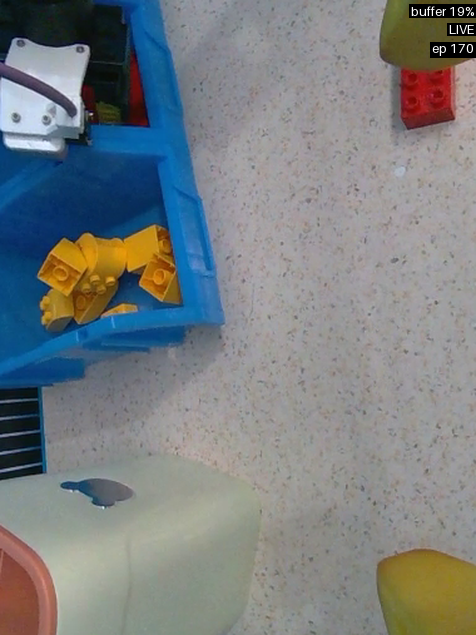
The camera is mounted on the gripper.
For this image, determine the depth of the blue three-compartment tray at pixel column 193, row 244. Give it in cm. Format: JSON {"answer_cm": 38.9}
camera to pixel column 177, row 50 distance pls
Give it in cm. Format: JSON {"answer_cm": 47.3}
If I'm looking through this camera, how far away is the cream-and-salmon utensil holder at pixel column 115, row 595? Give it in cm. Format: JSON {"answer_cm": 24.7}
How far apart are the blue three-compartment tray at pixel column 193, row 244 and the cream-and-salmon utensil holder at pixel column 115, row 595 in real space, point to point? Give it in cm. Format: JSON {"answer_cm": 24.8}
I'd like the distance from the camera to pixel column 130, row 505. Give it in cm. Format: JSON {"answer_cm": 30.1}
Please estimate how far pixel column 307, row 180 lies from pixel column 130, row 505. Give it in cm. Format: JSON {"answer_cm": 27.0}
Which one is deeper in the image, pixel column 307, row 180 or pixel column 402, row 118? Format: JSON {"answer": "pixel column 307, row 180"}
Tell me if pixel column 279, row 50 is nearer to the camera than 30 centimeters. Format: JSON {"answer": false}
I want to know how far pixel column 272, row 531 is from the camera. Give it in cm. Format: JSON {"answer_cm": 37.9}
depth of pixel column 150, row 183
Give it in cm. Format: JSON {"answer_cm": 42.5}
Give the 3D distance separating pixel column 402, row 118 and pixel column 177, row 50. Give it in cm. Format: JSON {"answer_cm": 25.4}
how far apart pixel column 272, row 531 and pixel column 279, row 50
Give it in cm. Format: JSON {"answer_cm": 39.3}
